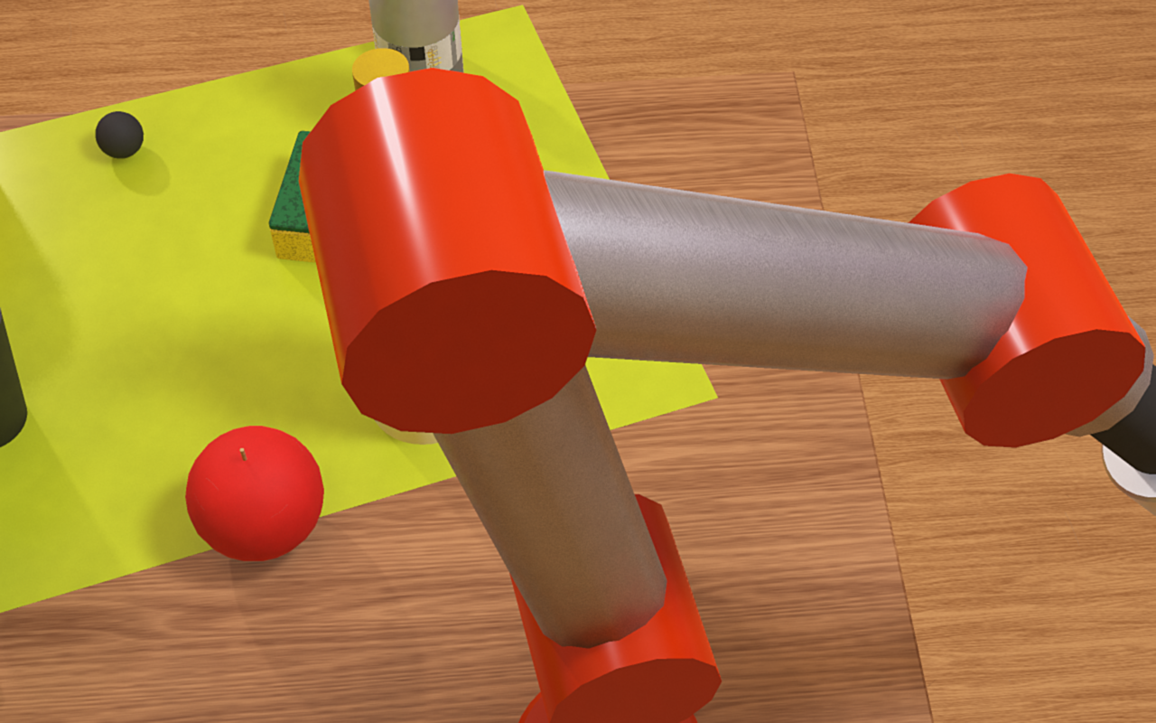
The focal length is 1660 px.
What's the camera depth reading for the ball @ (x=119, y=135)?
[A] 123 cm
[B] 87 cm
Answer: A
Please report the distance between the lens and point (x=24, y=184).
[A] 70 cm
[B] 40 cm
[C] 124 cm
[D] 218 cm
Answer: C
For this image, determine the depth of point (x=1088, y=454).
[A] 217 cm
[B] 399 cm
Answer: A
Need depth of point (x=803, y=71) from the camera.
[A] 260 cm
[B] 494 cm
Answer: A
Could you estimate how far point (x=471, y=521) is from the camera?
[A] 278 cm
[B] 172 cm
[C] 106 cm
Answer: C
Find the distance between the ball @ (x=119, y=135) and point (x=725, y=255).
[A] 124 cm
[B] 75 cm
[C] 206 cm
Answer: B
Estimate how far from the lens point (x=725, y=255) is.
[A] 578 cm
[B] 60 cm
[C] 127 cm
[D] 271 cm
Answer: B
